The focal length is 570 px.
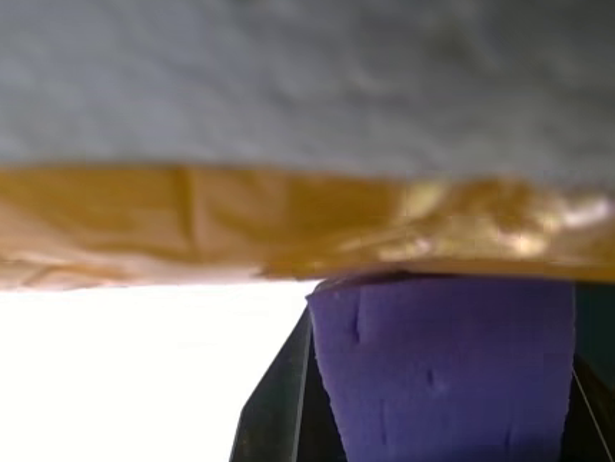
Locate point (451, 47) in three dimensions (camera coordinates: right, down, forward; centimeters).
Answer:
(1.6, -2.0, 6.1)

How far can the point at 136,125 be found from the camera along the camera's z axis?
73 millimetres

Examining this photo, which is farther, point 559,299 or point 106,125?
point 106,125

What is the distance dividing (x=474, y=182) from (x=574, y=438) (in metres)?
0.031

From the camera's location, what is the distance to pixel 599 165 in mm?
60

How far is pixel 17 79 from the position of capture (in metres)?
0.077

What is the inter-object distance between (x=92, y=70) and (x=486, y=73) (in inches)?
1.89

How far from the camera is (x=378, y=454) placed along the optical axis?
0.060 metres

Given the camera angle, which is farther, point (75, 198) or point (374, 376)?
point (75, 198)

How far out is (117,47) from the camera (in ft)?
0.229

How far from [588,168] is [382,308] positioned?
0.094ft

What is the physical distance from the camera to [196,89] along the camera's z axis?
6.7cm

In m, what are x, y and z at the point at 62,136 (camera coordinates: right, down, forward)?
(-0.032, -0.013, 0.078)

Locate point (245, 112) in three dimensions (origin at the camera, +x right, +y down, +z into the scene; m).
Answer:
(-0.007, -0.014, 0.066)

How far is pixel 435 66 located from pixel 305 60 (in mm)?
15

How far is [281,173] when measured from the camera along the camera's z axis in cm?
6.6

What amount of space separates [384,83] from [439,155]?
1.0cm

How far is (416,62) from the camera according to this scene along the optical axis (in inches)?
2.43

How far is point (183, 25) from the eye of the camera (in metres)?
0.065
